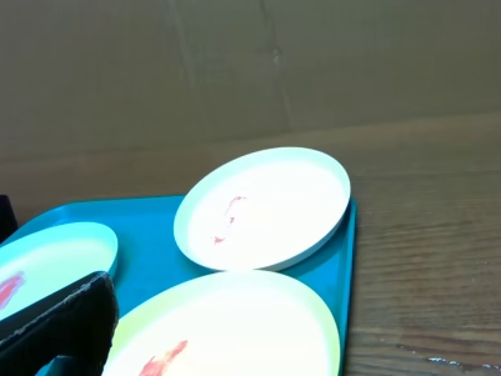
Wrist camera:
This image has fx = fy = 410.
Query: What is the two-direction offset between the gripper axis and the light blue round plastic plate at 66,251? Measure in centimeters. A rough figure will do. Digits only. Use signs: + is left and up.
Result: [27, -22]
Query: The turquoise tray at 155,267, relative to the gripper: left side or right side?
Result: left
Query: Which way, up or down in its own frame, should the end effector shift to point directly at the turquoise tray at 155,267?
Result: down
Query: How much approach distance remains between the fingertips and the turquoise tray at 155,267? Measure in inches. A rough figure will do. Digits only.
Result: 10
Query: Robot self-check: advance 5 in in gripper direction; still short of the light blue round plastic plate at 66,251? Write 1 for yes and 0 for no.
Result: 1
